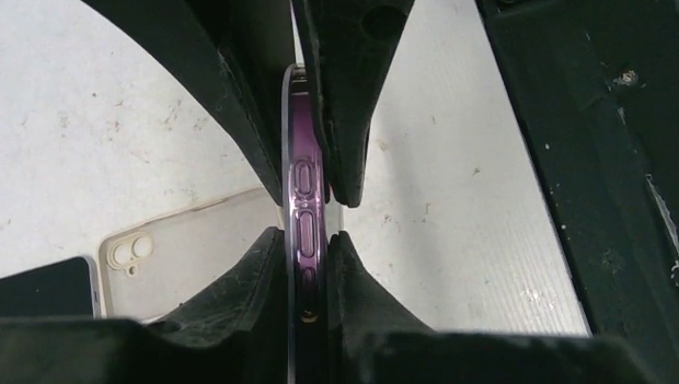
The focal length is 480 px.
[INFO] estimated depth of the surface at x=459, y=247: 328 millimeters
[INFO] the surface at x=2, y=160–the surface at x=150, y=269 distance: 191 millimeters
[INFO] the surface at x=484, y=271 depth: 322 millimeters
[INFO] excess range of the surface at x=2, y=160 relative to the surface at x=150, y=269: 56 millimeters
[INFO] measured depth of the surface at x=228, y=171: 374 millimeters
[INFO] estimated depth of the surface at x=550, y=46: 352 millimeters
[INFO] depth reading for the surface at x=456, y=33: 371 millimeters
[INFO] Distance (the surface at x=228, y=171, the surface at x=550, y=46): 262 millimeters
